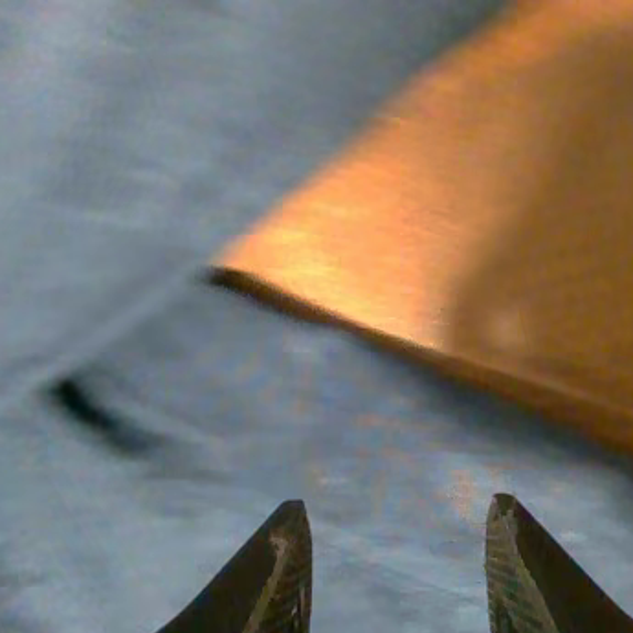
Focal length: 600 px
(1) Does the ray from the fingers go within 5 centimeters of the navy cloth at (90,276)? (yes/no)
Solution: No.
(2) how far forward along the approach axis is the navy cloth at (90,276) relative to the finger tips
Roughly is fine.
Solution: Around 4 inches to go.
